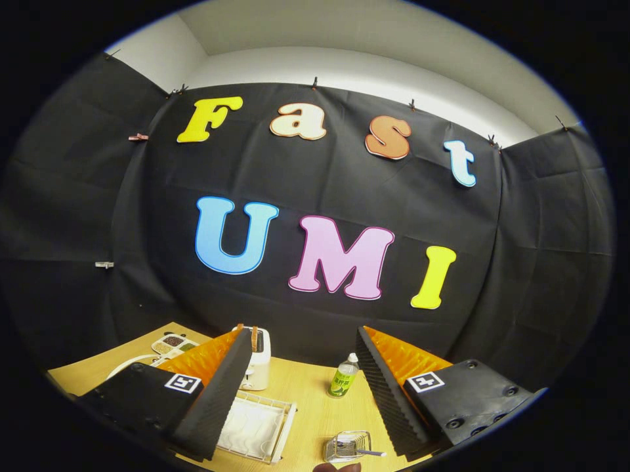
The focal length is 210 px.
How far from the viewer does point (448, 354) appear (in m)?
0.796

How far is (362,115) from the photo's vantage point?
2.610 feet

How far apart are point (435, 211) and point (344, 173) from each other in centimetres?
40.8

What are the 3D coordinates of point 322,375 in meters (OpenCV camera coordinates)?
(0.031, 0.554, 0.593)

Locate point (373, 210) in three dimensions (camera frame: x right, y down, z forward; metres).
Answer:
(0.215, -0.111, 0.773)

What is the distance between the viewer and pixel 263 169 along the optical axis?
76.2 cm

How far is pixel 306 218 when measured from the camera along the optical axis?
75.8cm

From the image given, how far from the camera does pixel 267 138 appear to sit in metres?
0.767

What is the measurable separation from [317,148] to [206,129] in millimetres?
517

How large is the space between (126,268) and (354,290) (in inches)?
39.27

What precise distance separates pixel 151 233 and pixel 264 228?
0.519 m

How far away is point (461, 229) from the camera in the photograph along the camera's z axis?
779 millimetres

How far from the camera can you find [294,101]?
30.92 inches

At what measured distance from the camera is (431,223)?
776 millimetres

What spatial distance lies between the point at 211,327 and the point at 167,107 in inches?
51.05

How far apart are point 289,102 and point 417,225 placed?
819mm

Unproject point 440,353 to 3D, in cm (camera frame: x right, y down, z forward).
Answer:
(63.3, 65.7, 77.9)

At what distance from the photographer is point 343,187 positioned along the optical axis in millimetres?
773
